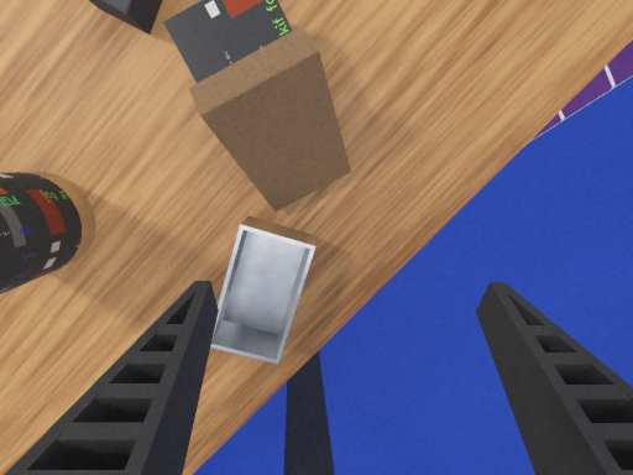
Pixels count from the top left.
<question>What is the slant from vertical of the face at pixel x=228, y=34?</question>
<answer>around 90°</answer>
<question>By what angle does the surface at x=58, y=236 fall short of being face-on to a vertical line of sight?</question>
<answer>around 90°</answer>
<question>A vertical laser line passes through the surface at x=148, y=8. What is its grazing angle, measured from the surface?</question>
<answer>around 0°</answer>
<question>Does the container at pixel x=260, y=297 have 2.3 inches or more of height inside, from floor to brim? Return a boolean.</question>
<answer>false</answer>
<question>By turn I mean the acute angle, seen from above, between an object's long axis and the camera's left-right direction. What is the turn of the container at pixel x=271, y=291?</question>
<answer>around 73°</answer>
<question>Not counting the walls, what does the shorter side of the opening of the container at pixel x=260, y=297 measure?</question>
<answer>around 1.5 inches</answer>
